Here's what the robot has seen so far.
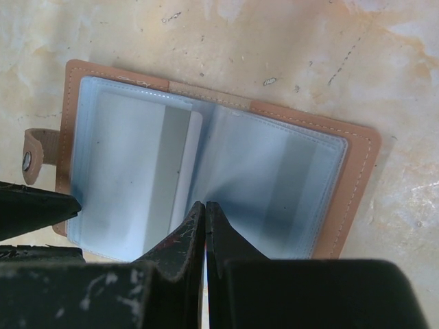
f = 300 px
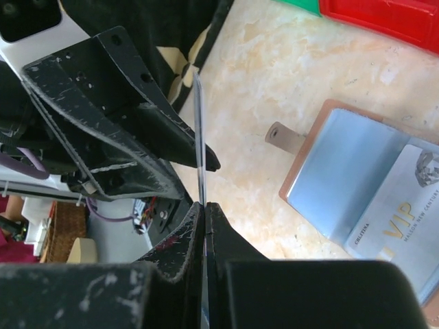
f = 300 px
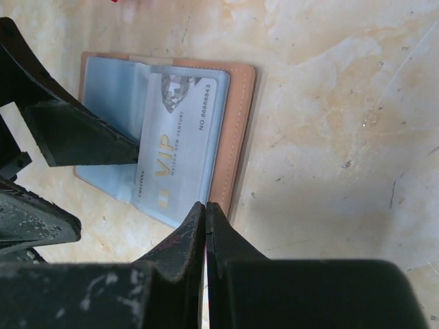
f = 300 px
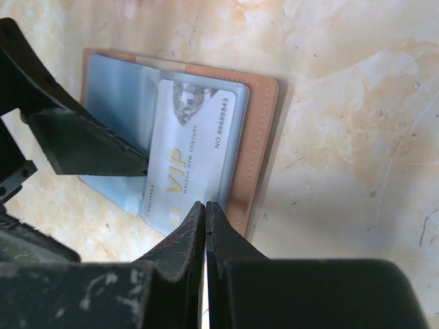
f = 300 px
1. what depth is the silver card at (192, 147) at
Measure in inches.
About 6.3 inches
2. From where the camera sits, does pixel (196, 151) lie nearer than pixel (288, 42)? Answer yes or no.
No
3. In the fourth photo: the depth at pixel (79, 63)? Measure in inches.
About 9.2 inches
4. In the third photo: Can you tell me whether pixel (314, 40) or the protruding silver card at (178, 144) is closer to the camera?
Pixel (314, 40)
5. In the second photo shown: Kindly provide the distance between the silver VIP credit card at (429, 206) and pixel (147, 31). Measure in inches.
About 16.7 inches
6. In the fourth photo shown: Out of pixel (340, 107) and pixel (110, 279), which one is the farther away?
Pixel (340, 107)
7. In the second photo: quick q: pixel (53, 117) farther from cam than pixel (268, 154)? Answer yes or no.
No
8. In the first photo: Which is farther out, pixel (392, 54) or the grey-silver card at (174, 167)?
The grey-silver card at (174, 167)
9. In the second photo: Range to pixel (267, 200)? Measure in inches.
About 12.5 inches
